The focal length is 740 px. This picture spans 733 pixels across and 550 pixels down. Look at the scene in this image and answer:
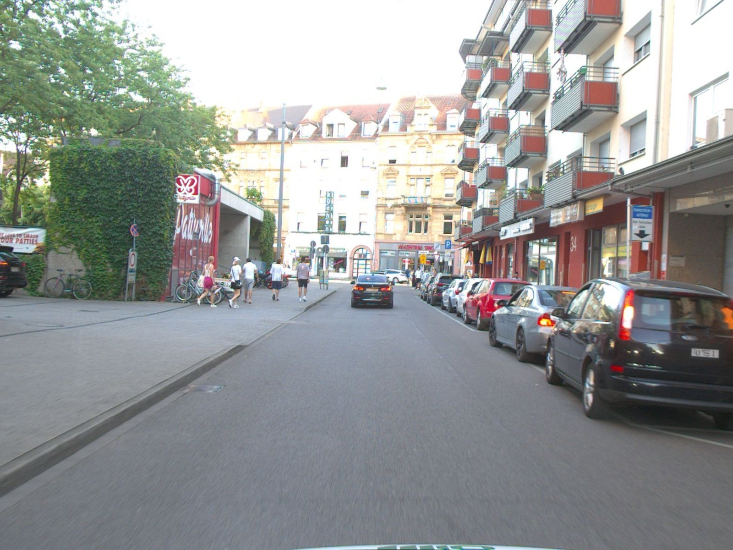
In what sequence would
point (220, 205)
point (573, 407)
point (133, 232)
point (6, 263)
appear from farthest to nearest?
1. point (220, 205)
2. point (133, 232)
3. point (6, 263)
4. point (573, 407)

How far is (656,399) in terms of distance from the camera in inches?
303

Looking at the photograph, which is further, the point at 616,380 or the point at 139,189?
the point at 139,189

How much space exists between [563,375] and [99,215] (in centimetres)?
2050

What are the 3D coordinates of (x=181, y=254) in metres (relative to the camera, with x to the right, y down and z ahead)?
(-7.35, -0.79, 29.83)

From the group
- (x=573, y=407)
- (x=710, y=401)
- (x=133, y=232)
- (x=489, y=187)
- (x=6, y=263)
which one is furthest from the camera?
(x=489, y=187)

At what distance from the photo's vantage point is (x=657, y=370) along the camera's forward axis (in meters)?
7.74

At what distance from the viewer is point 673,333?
7.67 m

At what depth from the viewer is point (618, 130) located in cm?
2401

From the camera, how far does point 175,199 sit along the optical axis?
89.4 ft

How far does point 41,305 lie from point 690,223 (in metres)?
18.9

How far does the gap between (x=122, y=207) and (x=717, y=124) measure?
1960 cm

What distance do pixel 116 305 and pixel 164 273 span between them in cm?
243

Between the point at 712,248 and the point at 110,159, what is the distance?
20.0 m

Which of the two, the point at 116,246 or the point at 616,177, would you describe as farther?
the point at 116,246

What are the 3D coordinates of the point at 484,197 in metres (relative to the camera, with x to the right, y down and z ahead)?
(8.25, -5.17, 51.67)

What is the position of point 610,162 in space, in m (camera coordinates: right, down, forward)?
(8.14, -3.59, 24.36)

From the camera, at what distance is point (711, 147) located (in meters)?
14.4

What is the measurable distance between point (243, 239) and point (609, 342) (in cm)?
3854

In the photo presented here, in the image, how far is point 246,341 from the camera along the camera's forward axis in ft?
51.5

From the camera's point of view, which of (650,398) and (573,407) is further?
(573,407)

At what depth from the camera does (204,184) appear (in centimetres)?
3295

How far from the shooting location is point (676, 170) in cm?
1656
